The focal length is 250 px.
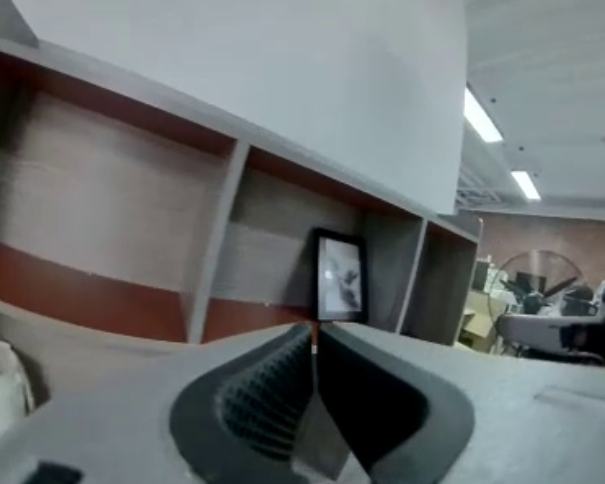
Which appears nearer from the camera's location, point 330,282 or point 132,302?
point 132,302

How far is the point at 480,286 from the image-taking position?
7.394 feet

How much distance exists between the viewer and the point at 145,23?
0.23 meters

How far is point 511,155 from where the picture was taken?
2817 millimetres

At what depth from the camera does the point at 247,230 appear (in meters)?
0.37

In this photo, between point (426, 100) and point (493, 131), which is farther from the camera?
point (493, 131)

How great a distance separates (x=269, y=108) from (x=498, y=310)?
240.3cm

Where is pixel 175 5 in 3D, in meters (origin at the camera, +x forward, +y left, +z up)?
(0.243, 0.197, 0.341)

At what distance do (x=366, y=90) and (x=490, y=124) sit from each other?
2.11 meters

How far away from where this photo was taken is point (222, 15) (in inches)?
11.00

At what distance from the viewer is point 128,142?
0.873 ft

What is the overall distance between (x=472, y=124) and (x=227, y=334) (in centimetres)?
252.3

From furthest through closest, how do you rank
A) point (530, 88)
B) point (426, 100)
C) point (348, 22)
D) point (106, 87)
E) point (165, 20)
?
point (530, 88) → point (426, 100) → point (348, 22) → point (165, 20) → point (106, 87)

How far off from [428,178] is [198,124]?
1.923ft

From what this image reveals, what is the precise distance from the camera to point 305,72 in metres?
0.37

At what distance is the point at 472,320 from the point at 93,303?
256.1 cm

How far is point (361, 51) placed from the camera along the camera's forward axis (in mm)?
418

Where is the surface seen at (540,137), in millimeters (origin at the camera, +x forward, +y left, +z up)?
(2101, -2950, 1187)

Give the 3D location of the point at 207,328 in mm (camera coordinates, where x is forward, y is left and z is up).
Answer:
(274, 108, -101)

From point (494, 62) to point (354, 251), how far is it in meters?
2.38

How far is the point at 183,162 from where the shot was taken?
306 millimetres

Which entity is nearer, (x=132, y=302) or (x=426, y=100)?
(x=132, y=302)

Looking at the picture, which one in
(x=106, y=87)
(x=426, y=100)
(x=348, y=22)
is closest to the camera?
(x=106, y=87)
